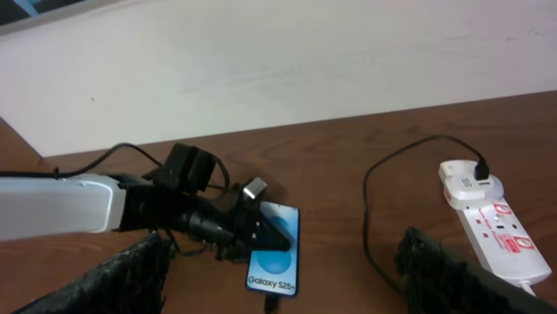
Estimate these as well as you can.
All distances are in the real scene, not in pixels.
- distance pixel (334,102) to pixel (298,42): 16 cm
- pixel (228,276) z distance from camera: 46 cm
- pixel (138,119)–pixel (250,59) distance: 37 cm
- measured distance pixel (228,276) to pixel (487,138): 54 cm
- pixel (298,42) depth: 59 cm
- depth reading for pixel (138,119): 77 cm
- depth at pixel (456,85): 61 cm
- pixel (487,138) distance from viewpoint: 53 cm
